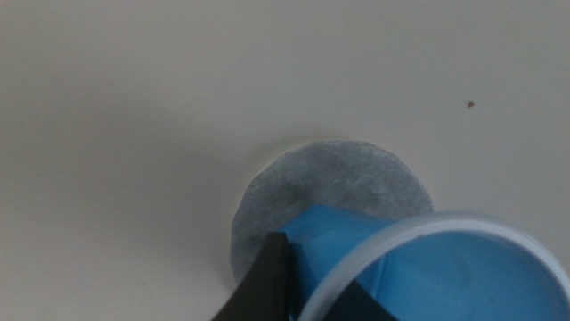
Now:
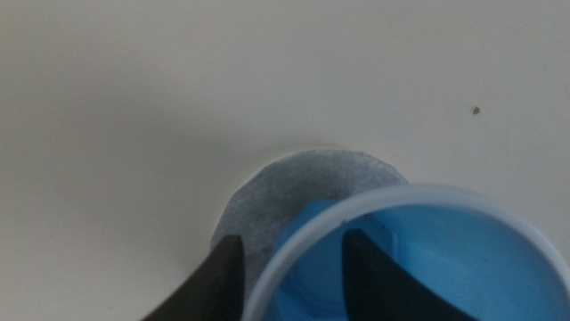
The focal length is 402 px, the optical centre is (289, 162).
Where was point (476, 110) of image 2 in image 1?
[471, 103]
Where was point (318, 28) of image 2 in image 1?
[325, 31]
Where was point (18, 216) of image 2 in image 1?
[60, 202]
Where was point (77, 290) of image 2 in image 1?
[113, 267]
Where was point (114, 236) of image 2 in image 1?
[145, 219]
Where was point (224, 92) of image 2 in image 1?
[242, 90]
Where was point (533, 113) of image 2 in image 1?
[524, 105]
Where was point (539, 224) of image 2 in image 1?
[531, 207]
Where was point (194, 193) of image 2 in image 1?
[216, 180]
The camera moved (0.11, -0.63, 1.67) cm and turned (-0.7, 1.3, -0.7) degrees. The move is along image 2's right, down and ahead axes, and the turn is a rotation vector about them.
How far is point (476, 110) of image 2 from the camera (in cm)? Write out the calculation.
In image 1: (471, 103)
Lens distortion: small
With the camera's turn undone = (471, 103) rotated by (0.7, -1.3, 0.7) degrees = (461, 101)
Disparity in x = 461 - 476 = -15 px
Pixels from centre = 461 - 289 = 172 px
Depth = (focal length · move right - pixels from centre · move ahead) / disparity = (402 · 0.11 - 172 · 1.67) / (-15) = (44.22 - 287.24) / (-15) = -243.02 / (-15) = 16.2 cm
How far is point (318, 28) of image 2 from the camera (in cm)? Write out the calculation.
In image 1: (325, 31)
Lens distortion: small
With the camera's turn undone = (325, 31) rotated by (0.7, -1.3, 0.7) degrees = (318, 26)
Disparity in y = 26 - 28 = -2 px, too small to triangulate
Depth ≈ 16.1 cm
